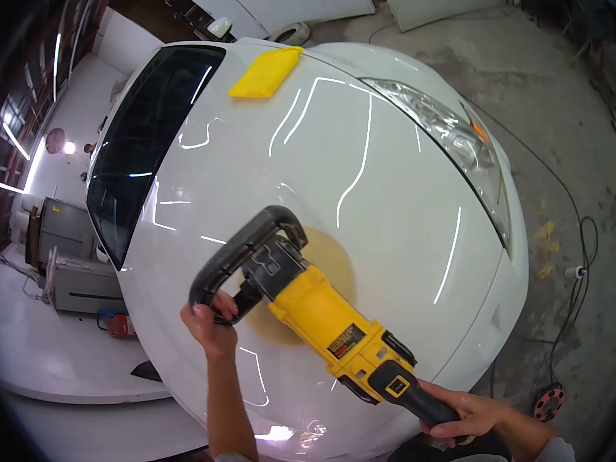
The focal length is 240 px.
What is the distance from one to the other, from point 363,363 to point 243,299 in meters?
0.211

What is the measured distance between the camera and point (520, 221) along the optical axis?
1.455 feet

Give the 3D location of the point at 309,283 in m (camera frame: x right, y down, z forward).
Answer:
(0.001, 0.063, 0.284)

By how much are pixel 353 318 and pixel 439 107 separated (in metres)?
0.560

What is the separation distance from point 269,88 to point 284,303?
1.860 ft

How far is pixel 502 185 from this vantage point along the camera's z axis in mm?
445

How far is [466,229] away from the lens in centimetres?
72.0

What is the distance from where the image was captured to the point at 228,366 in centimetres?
29.4

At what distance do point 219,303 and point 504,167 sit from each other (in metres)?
0.712

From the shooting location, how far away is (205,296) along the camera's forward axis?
242mm

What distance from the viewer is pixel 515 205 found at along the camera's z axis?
0.442 metres

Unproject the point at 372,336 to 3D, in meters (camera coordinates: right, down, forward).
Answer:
(0.074, 0.125, 0.252)

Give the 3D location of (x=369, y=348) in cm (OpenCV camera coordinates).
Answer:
(6.9, 13.5, 24.2)

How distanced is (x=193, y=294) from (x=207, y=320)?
34 mm

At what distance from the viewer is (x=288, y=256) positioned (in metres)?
0.311

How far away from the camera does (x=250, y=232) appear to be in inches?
9.64

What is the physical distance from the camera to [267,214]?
253mm

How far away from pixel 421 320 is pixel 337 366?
81.1 centimetres
